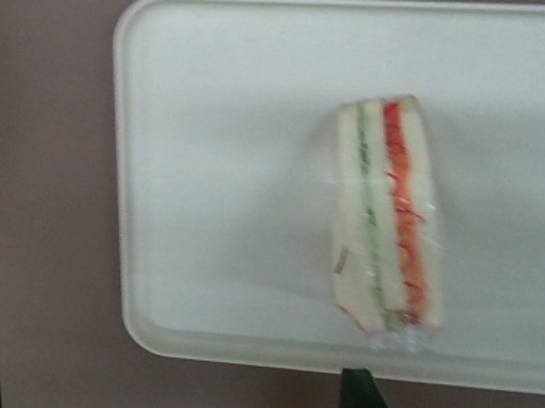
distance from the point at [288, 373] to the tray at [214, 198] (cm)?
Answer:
15.4 cm
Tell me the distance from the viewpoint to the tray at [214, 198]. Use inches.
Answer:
16.0 in
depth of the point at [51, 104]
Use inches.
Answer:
15.3 in
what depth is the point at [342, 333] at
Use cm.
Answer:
43.9 cm
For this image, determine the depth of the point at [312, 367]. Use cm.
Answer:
44.6 cm
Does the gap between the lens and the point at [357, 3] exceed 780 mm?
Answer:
No
